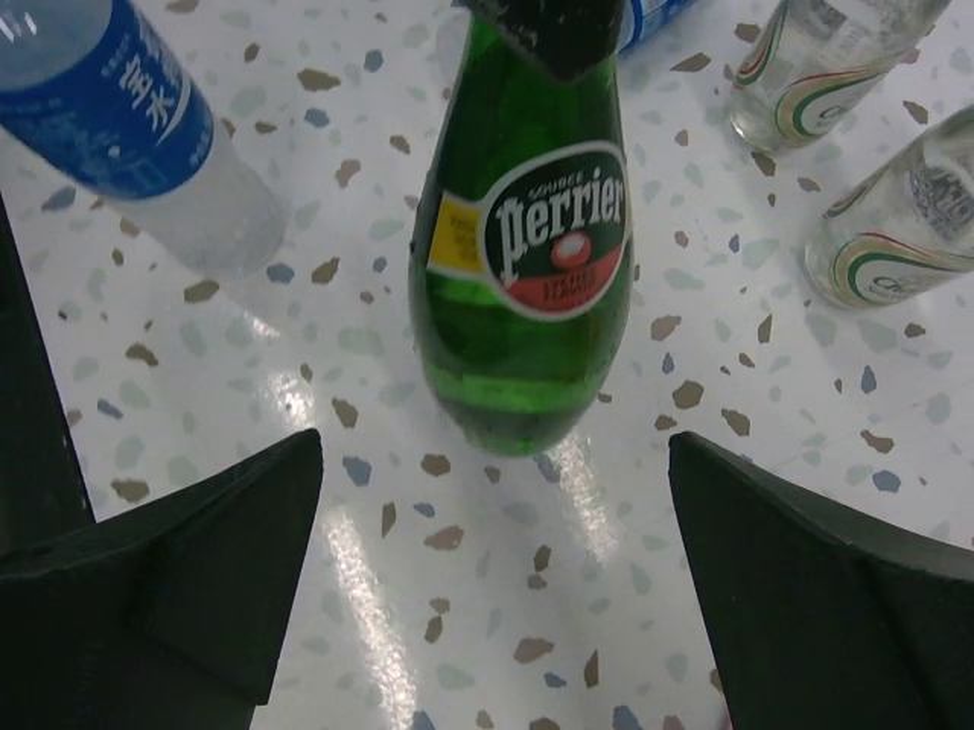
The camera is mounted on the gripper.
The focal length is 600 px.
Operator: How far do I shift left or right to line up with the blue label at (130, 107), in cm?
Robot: Left 13 centimeters
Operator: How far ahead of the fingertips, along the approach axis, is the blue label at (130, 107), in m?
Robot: 0.12 meters
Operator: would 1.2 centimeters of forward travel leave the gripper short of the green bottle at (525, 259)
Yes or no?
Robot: Yes
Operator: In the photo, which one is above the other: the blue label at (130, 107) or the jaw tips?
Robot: The blue label at (130, 107)
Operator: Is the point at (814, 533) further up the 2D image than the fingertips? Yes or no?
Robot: No
